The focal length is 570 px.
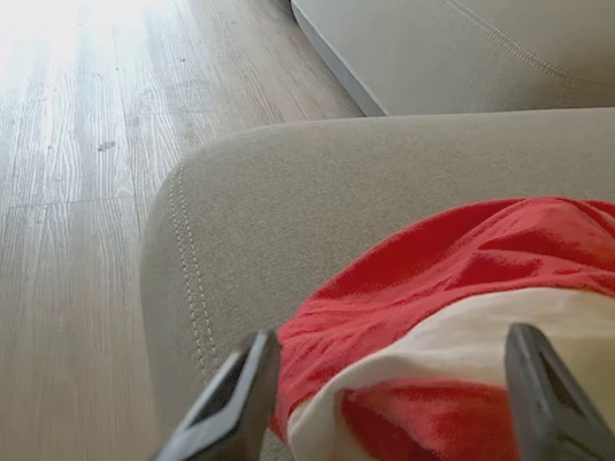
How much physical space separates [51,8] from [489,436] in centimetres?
182.4

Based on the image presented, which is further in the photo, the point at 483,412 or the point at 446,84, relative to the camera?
the point at 446,84

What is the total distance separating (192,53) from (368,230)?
1.263 meters

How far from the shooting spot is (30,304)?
78.1 cm

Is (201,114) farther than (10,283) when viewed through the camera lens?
Yes

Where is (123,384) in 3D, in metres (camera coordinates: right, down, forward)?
(-0.209, 0.178, 0.682)

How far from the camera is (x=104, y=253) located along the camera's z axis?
86.3cm

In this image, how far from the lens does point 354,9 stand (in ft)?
3.644

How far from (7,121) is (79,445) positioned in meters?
0.759

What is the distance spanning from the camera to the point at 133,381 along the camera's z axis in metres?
0.684

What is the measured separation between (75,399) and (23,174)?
497 mm

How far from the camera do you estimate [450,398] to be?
0.411 ft

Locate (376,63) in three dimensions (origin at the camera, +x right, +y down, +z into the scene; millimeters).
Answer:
(126, -301, 1032)

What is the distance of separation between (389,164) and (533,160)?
103 millimetres

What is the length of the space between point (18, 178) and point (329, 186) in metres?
0.811

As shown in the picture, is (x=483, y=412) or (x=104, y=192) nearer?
(x=483, y=412)

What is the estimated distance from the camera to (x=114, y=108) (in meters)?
1.215

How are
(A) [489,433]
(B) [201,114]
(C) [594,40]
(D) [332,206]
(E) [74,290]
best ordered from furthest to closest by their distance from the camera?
(B) [201,114] → (E) [74,290] → (C) [594,40] → (D) [332,206] → (A) [489,433]

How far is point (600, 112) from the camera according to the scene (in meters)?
0.465

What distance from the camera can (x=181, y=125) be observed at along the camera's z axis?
1.173 m

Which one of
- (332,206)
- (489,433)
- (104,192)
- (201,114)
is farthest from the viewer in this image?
(201,114)

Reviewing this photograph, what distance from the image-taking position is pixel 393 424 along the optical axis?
13.5cm

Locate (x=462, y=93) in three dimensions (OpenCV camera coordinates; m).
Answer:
(0.214, -0.188, 0.769)
